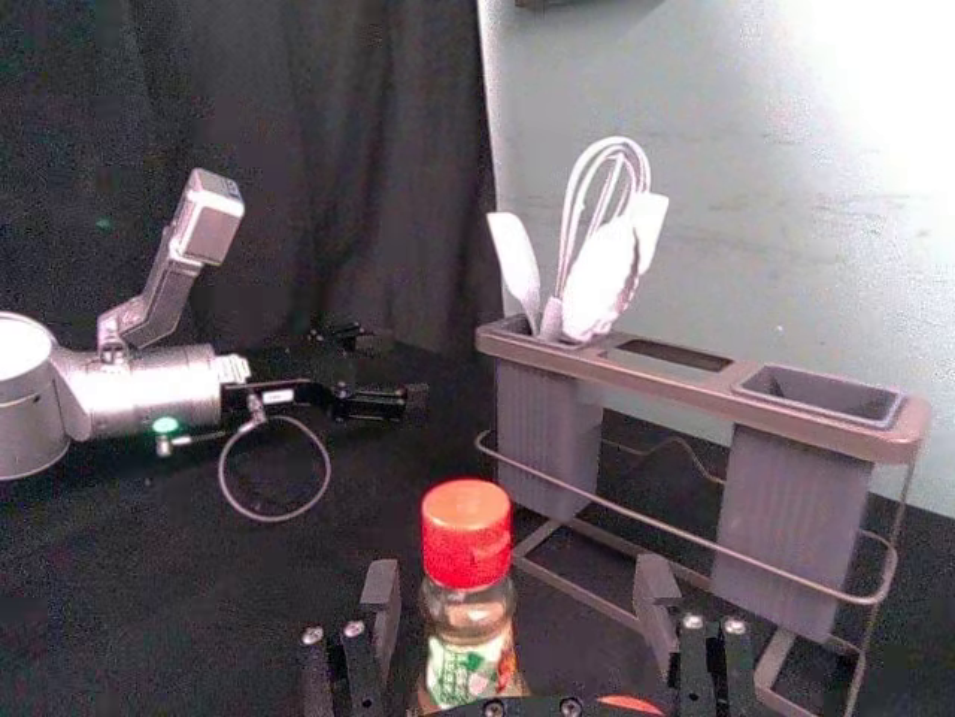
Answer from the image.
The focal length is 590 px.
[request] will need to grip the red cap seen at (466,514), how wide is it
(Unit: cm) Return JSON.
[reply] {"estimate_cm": 2.8}
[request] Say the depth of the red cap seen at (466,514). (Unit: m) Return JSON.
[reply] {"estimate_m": 0.189}
